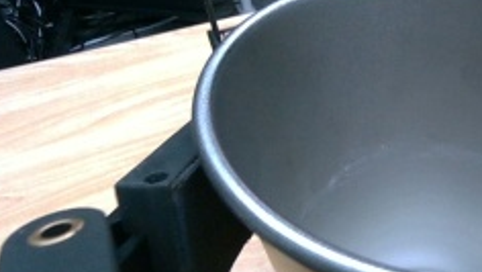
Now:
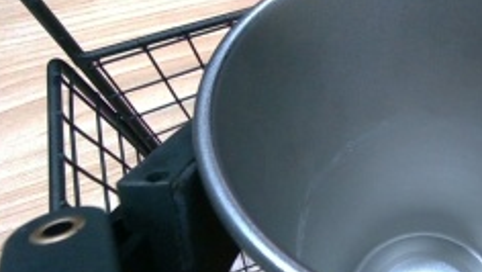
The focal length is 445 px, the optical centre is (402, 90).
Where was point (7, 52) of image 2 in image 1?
[125, 80]
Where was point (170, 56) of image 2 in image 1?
hidden
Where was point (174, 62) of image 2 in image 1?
hidden
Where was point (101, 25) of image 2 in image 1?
[180, 64]
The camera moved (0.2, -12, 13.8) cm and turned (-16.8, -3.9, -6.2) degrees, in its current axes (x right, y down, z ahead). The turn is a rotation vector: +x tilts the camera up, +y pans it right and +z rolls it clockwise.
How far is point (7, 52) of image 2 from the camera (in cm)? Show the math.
Same point in image 1: (125, 80)
Lens distortion: too large to triangulate
Depth ≈ 22.3 cm
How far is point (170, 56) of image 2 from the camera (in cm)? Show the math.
Same point in image 1: hidden, so can't triangulate
Depth ≈ 22.6 cm
